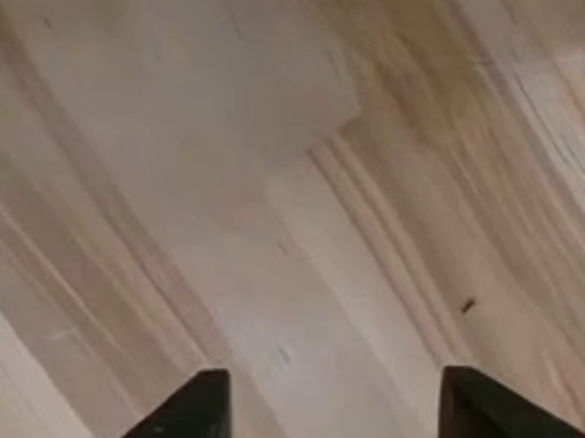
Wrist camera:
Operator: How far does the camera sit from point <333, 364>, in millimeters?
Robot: about 259 mm
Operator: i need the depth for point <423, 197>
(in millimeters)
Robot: about 254 mm
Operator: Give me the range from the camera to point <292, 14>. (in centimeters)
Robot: about 24.9 cm
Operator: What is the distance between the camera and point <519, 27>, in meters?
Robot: about 0.250 m
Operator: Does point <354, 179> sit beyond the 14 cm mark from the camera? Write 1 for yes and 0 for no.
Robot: 1
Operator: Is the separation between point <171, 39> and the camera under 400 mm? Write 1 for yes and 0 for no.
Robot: 1
